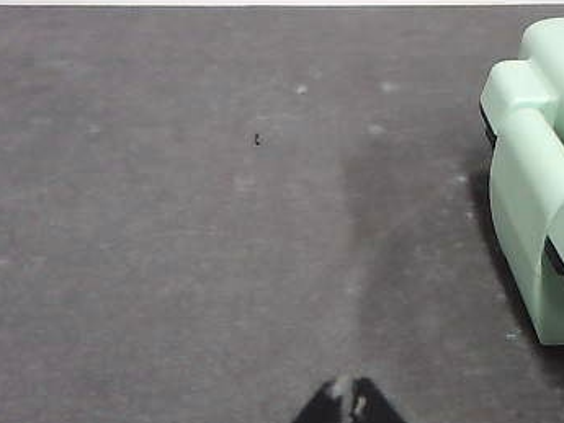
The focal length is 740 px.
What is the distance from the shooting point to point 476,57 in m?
0.572

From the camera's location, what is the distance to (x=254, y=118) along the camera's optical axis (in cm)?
48.9

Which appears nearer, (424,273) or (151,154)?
(424,273)

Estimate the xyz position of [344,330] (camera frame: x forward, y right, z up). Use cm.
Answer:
(31.0, 2.6, -5.0)

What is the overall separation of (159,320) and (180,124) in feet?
0.633

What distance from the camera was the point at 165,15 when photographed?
679mm

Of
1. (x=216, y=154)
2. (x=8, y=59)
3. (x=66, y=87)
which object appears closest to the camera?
(x=216, y=154)

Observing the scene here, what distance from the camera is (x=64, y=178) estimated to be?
42.7 centimetres

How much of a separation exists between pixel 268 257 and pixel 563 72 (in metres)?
0.159

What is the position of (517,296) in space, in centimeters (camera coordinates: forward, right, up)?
(32.4, 10.5, -3.8)

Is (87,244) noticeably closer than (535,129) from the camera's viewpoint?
No

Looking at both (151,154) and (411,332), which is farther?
(151,154)

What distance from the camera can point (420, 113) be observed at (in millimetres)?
489

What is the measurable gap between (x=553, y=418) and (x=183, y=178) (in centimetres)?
24.1

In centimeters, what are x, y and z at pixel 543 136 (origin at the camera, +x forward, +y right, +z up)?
(29.7, 10.7, 3.1)

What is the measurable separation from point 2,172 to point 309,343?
0.227 metres

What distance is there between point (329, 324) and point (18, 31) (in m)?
0.453

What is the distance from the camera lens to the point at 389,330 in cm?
30.9

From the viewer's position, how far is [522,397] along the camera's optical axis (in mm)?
273

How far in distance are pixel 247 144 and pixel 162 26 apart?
23.9cm

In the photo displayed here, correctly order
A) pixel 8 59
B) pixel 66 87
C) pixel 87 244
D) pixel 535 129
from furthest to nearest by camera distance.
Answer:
pixel 8 59 > pixel 66 87 > pixel 87 244 > pixel 535 129

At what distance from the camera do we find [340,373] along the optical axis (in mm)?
290

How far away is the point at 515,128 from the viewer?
1.019 ft
